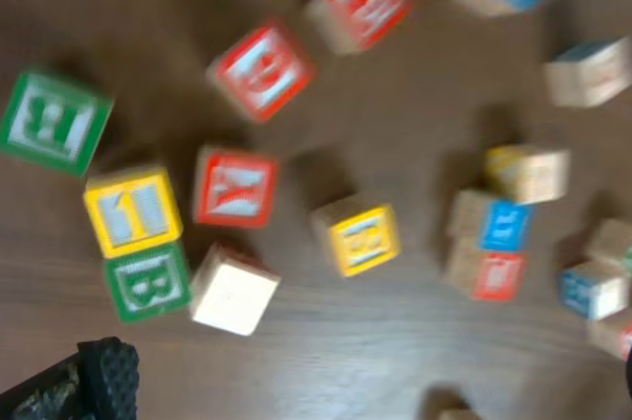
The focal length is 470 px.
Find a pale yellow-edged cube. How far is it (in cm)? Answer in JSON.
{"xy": [237, 284], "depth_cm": 21.9}
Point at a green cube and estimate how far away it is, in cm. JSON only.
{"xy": [52, 125], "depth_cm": 17.5}
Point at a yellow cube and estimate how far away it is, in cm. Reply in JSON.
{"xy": [129, 203], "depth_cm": 19.2}
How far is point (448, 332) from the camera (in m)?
0.323
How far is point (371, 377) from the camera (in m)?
0.303
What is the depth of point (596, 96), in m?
0.291
